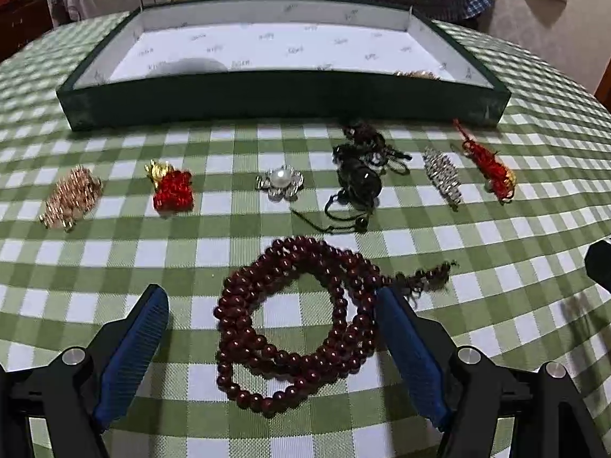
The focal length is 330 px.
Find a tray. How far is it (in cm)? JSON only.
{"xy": [345, 83], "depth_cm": 18.8}
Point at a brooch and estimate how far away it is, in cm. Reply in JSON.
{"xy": [283, 181], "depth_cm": 16.3}
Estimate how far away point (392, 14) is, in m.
0.332
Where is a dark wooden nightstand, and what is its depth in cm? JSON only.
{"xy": [18, 22], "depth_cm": 128.3}
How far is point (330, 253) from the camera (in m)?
0.134
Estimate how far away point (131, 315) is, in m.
0.092
